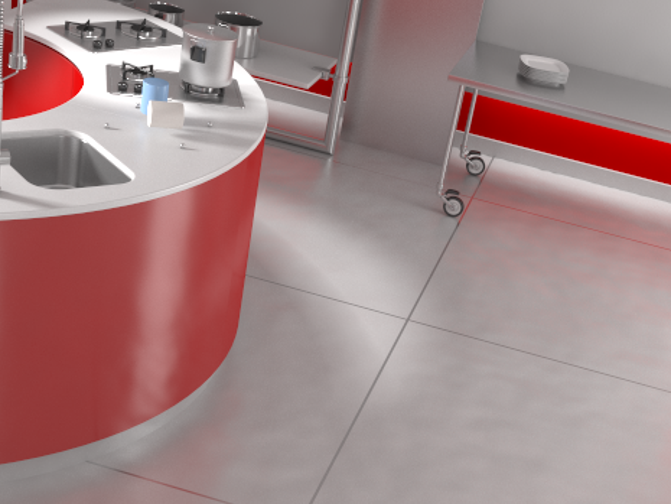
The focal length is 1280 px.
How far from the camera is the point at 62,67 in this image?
15.2 feet

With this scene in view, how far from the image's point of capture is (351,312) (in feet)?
16.7

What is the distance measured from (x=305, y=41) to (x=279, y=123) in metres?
0.46

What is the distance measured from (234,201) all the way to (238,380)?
75 centimetres

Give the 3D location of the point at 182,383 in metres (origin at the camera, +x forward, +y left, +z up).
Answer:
(4.09, 0.49, -0.42)

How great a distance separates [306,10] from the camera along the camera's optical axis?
6.77m

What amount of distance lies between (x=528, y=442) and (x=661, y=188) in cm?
287

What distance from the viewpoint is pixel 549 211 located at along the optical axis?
21.2ft

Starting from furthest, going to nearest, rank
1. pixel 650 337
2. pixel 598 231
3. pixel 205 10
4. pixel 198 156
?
pixel 205 10 > pixel 598 231 > pixel 650 337 > pixel 198 156

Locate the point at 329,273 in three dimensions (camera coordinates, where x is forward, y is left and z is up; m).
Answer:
(5.39, 0.02, -0.09)

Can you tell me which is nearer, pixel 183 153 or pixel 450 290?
pixel 183 153

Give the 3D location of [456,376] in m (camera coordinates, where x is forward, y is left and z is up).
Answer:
(4.77, -0.45, -0.47)

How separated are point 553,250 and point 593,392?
4.31 feet

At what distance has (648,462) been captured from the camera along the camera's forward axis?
4425mm

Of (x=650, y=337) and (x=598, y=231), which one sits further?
(x=598, y=231)

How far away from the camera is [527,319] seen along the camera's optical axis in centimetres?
530

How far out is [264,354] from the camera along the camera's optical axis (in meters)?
4.68

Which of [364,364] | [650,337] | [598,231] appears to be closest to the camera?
[364,364]

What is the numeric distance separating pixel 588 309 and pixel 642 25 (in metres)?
1.65

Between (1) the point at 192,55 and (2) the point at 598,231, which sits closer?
(1) the point at 192,55

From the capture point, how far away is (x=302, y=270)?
17.6 ft

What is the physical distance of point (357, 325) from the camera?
5007 mm

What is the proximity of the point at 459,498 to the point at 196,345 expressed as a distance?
97 cm
